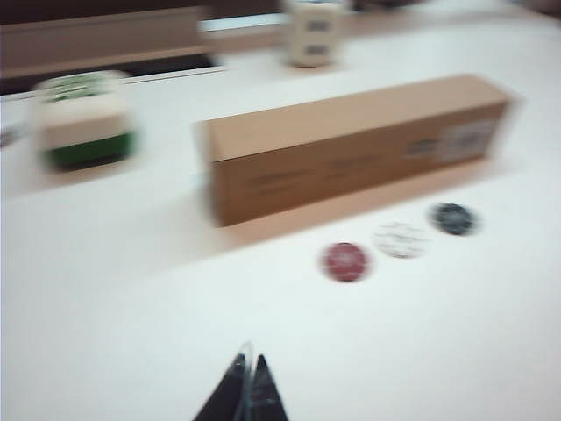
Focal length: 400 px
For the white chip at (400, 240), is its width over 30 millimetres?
yes
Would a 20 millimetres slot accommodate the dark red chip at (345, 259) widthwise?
no
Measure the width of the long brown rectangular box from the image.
approx. 87 millimetres
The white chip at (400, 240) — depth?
approx. 334 millimetres
